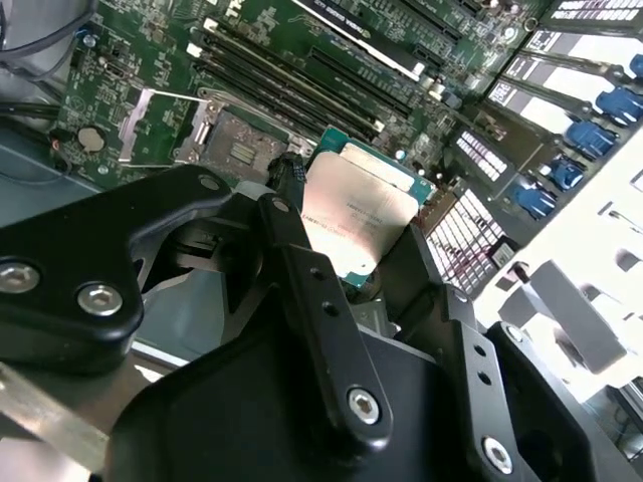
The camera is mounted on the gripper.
Could you figure out which of the surface at (x=557, y=468) and the surface at (x=625, y=328) is farther away?

The surface at (x=625, y=328)

What distance is the surface at (x=576, y=337) from the camera at?

12.5 in

Is the distance from the camera to the surface at (x=581, y=50) smaller than the distance from the camera to the surface at (x=148, y=194)? Reply YES or NO.

NO

Find the distance between the surface at (x=105, y=274) and the surface at (x=148, y=194).

1.1 in

Quick one: depth of the surface at (x=105, y=274)?

2.7 in

